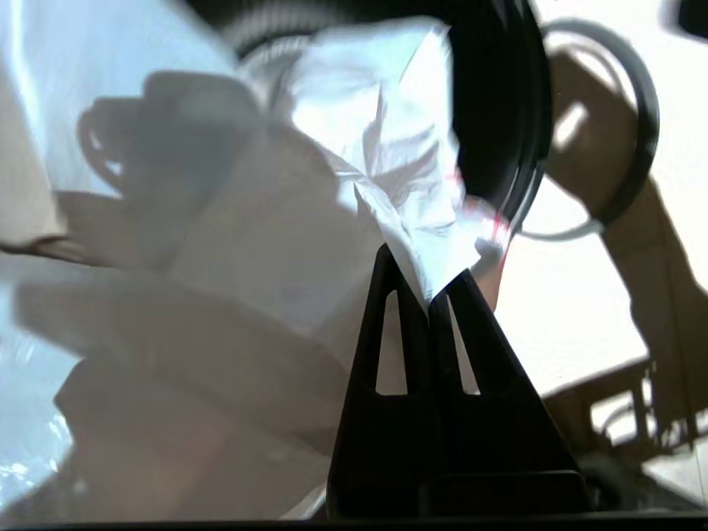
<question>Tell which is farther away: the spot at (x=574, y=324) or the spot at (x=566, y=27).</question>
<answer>the spot at (x=574, y=324)</answer>
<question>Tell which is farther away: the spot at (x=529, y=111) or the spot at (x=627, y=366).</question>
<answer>the spot at (x=627, y=366)</answer>
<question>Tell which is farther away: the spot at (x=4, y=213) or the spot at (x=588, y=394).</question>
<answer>the spot at (x=588, y=394)</answer>
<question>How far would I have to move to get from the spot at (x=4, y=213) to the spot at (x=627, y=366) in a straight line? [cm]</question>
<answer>about 77.5 centimetres</answer>
